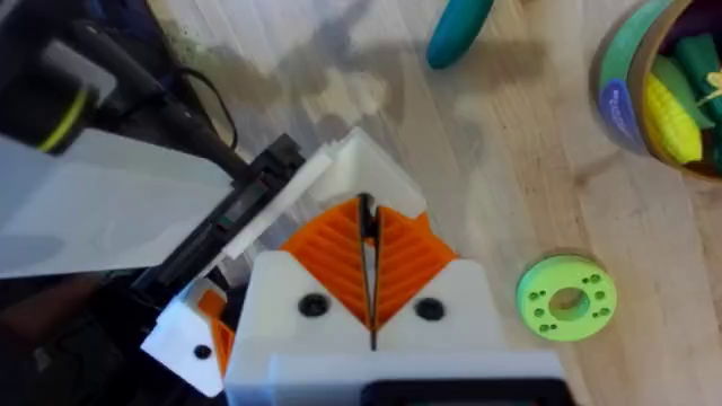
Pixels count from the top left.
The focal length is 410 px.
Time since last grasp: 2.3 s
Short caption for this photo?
Robot gripper above a wooden table
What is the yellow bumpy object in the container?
A toy corn cob
Along the optical axis, what's the offset from the bucket located at (615, 69) to the spot at (653, 194)? In centimeters, please.
8.1 centimeters
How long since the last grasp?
It has been 2.3 s since the last grasp.
camera to the point located at (352, 164) distance pls
In centimeters, please.
20.4 centimeters
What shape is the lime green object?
Round, with a hole in the middle
